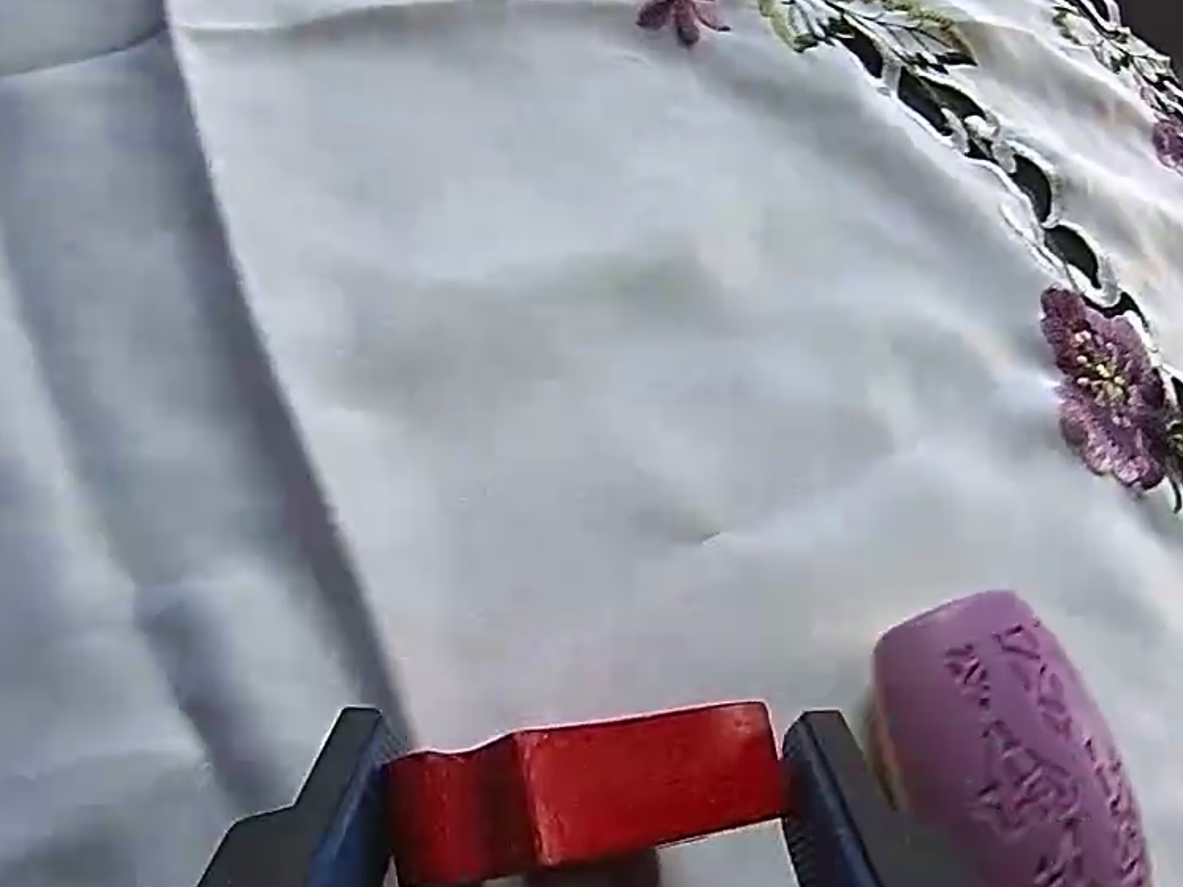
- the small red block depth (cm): 9.9
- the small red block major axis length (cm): 4.6
